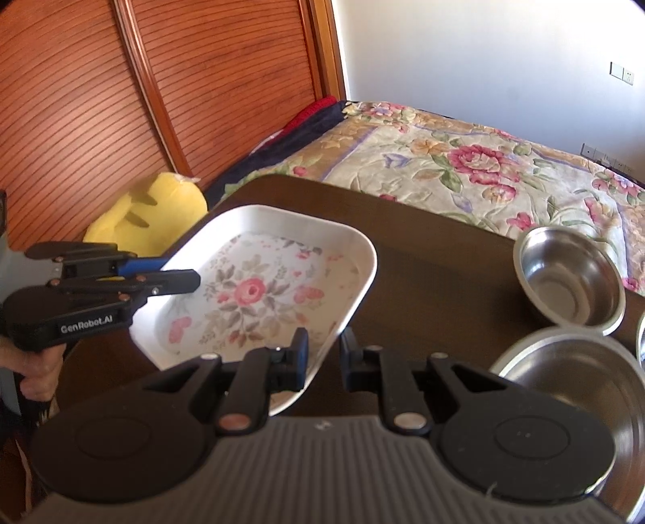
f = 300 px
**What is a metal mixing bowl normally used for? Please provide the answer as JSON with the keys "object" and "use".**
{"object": "metal mixing bowl", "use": "holding or mixing food ingredients"}

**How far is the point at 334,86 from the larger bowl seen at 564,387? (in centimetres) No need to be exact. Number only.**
226

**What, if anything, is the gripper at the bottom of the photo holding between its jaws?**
The gripper at the bottom of the photo is not holding anything between its open jaws.

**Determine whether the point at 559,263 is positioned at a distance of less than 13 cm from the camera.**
No

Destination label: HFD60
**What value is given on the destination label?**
The destination label gives the value HFD60.

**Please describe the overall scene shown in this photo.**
The photo shows a dark table holding a white tray with a floral pattern and several shiny metal bowls. Behind the table is a bed with a floral cover and a wooden headboard, along with a yellow plush-like object. A black gripper occupies the foreground, and a hand holds another gripper-like device at the left.

